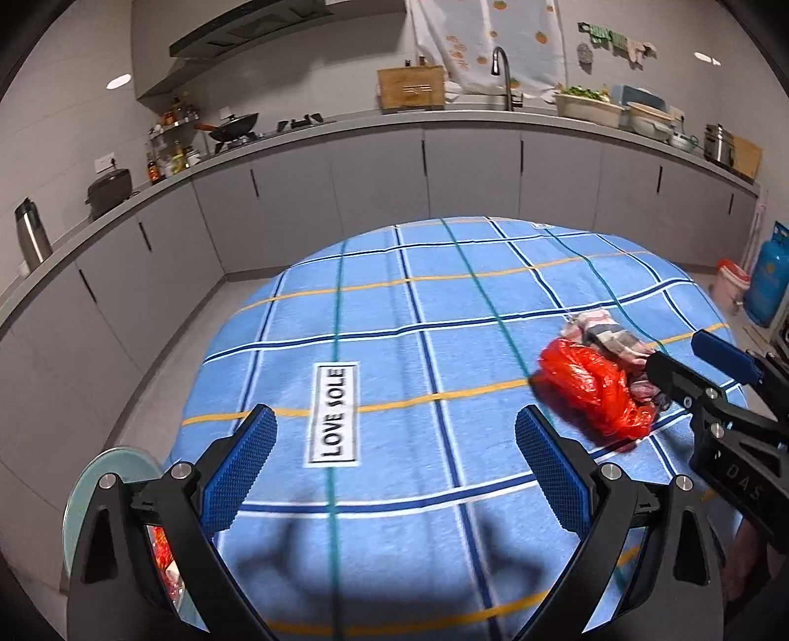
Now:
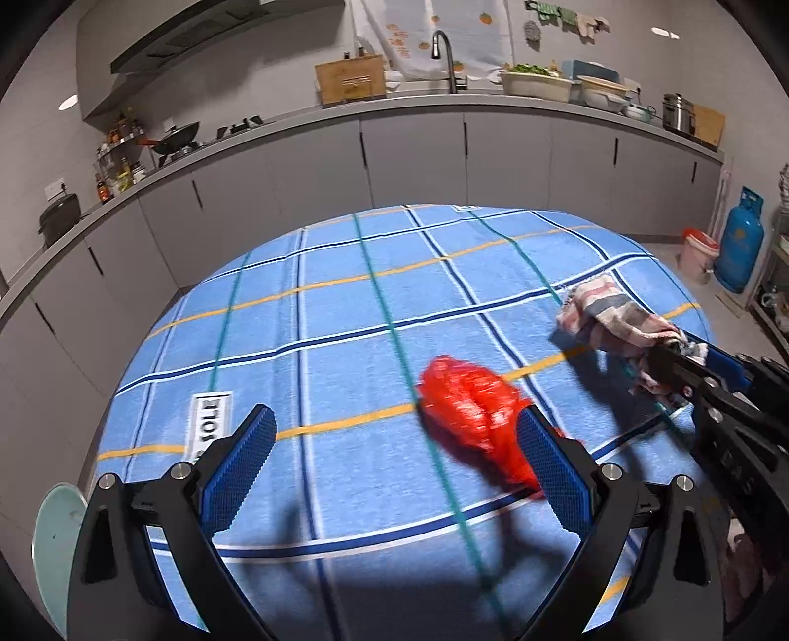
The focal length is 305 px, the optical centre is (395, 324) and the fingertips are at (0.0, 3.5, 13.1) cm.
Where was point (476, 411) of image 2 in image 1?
[589, 377]
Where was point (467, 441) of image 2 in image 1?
[576, 405]
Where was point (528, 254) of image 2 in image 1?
[599, 271]
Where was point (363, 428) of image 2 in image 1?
[489, 396]
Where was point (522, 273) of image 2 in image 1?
[595, 287]
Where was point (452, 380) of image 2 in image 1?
[571, 353]
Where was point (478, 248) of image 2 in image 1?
[558, 262]
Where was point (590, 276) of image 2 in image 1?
[645, 295]
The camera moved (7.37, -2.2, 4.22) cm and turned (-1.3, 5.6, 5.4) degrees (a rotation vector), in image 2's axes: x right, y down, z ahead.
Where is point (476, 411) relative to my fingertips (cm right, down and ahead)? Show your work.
Same point in image 1: (589, 377)
Lens distortion: too large to triangulate
Estimated depth ≈ 14.1 cm
Right of the camera ≈ 4.0 cm
Down from the camera ≈ 4.3 cm
From the fingertips = (right, down, depth) − fingertips = (4.0, 4.3, 14.1) − (0.0, 3.5, 13.1) = (4.0, 0.8, 1.0) cm
Would closing now pinch that exact spot? maybe
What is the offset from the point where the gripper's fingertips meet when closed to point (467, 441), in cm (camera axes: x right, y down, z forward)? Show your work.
Same point in image 1: (576, 405)
Lens distortion: too large to triangulate
Estimated depth ≈ 14.1 cm
Right of the camera ≈ 3.6 cm
Down from the camera ≈ 5.8 cm
From the fingertips = (right, down, depth) − fingertips = (3.6, 5.8, 14.1) − (0.0, 3.5, 13.1) = (3.6, 2.3, 1.0) cm
Would closing now pinch that exact spot? no
